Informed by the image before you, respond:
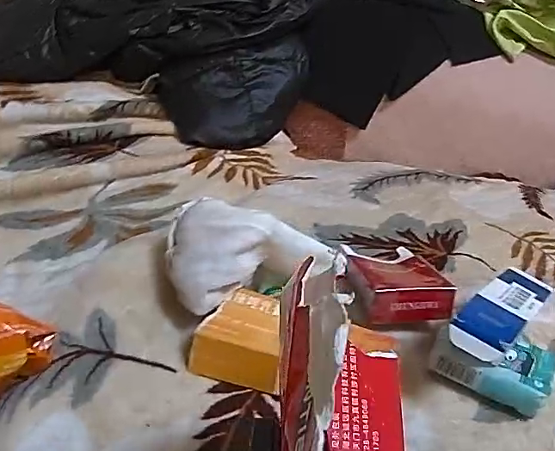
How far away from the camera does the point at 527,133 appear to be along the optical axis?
70.1cm

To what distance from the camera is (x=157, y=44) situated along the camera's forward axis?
57.6cm

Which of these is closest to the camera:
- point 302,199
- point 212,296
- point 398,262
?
point 212,296

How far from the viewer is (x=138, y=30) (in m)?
0.57

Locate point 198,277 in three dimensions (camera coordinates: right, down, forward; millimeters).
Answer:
(-41, 27, 272)

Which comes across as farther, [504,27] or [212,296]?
[504,27]

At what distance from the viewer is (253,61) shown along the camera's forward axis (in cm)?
59.0

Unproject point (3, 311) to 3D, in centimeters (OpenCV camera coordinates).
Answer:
(-12.5, 3.6, 21.5)

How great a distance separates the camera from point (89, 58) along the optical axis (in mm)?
587

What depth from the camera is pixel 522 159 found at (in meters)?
0.71

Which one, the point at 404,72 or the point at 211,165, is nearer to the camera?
the point at 211,165

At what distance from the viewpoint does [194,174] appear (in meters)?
0.50

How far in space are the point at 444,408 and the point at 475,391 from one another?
0.03m

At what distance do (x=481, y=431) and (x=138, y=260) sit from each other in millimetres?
220

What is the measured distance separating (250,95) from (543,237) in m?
0.35

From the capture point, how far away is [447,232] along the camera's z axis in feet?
1.56

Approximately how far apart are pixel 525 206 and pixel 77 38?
1.874ft

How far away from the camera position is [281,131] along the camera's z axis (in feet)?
2.18

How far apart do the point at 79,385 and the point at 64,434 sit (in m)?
0.03

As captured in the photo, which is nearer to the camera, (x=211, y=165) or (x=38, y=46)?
(x=211, y=165)

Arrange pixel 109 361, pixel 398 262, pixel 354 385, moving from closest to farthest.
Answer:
1. pixel 354 385
2. pixel 109 361
3. pixel 398 262

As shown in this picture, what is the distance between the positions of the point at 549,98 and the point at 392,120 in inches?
10.25

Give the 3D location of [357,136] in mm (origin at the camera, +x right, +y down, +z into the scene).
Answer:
(102, -116, 673)
